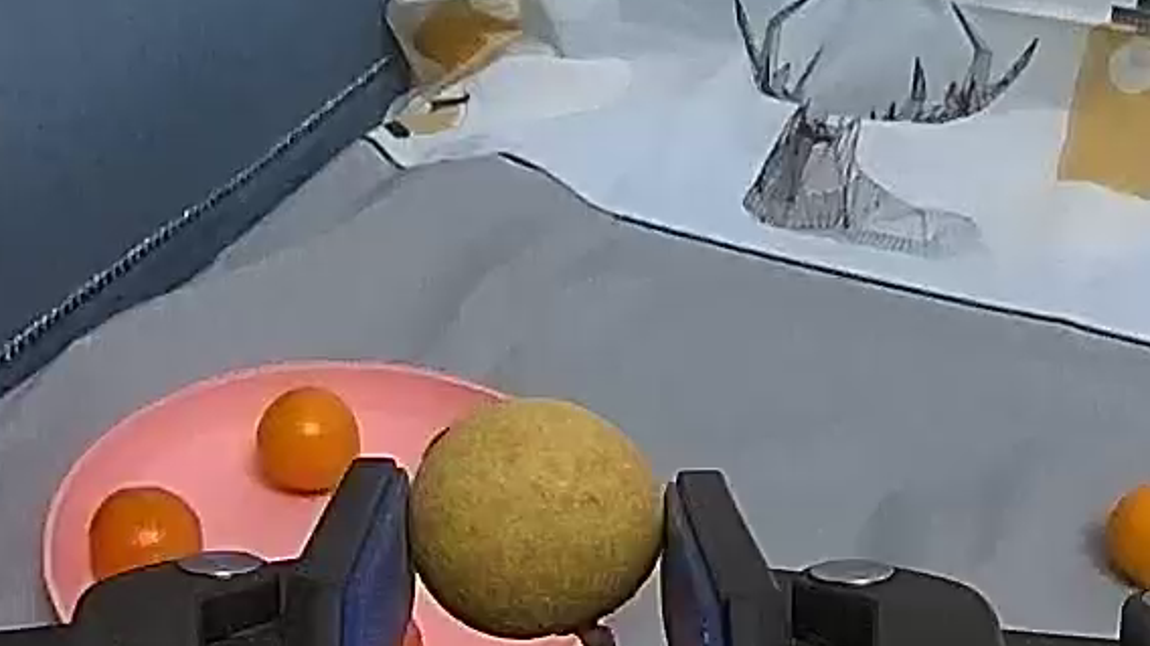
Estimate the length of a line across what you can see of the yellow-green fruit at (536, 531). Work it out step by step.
Physical size ≈ 2.2 cm
Endpoints: (536, 401), (536, 636)
Apparent size = 636 - 401 = 235 px
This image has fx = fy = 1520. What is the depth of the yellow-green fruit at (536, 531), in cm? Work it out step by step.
Depth = focal length × physical size / apparent size = 1520 × 2.2 / 235 = 14.2 cm
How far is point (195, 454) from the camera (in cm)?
56.3
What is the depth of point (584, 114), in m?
0.852
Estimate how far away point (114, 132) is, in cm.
63.2
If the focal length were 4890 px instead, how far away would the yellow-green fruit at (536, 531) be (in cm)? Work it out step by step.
Depth = focal length × physical size / apparent size = 4890 × 2.2 / 235 = 45.8 cm
